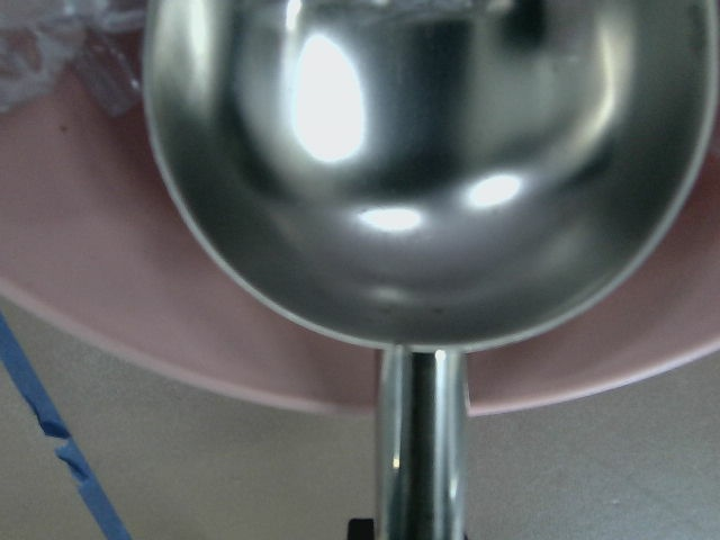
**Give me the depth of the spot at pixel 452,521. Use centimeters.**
10.0 centimeters

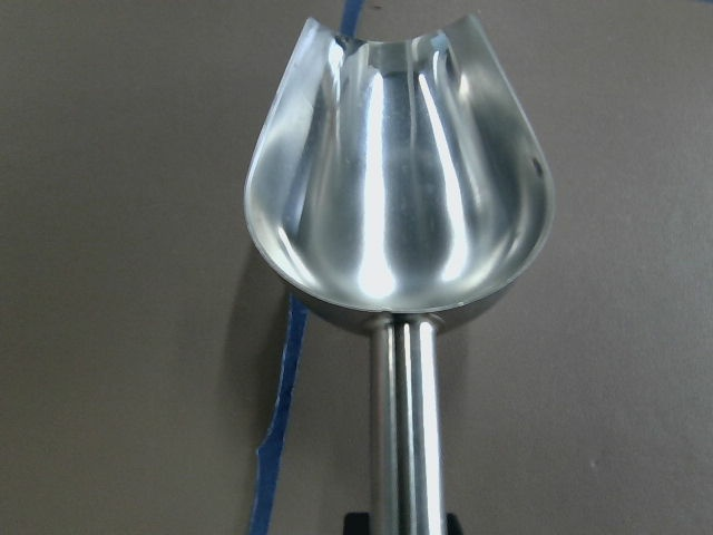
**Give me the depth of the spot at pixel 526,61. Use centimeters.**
25.9 centimeters

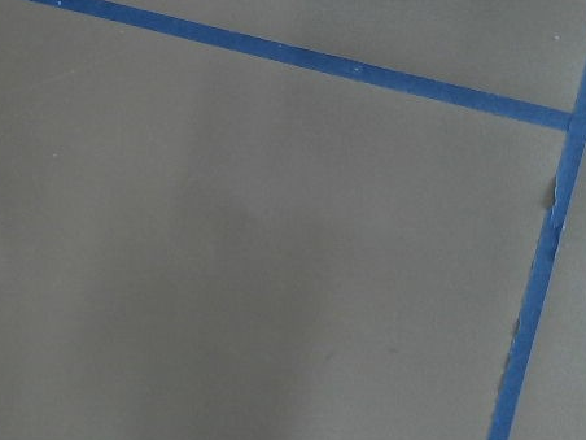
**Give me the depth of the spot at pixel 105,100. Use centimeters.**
32.7 centimeters

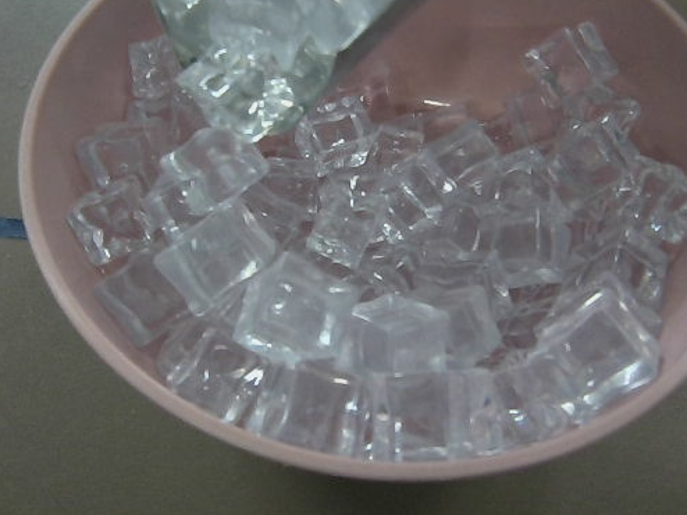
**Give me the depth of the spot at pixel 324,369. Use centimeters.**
17.3 centimeters

